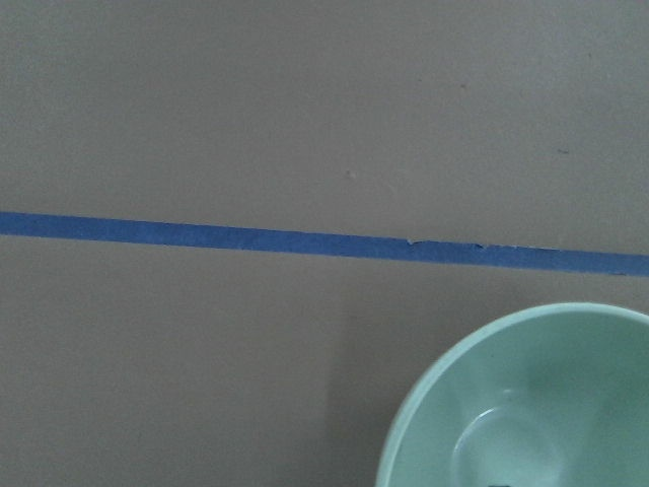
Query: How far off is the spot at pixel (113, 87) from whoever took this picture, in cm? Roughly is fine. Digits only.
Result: 21
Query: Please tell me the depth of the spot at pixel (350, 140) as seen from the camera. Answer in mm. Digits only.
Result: 217
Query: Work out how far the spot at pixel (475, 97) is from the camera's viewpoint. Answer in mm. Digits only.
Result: 225
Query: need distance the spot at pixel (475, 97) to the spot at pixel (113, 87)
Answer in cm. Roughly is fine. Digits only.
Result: 17
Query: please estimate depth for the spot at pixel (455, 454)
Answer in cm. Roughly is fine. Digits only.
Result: 19
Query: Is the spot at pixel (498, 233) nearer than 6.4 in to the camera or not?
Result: No
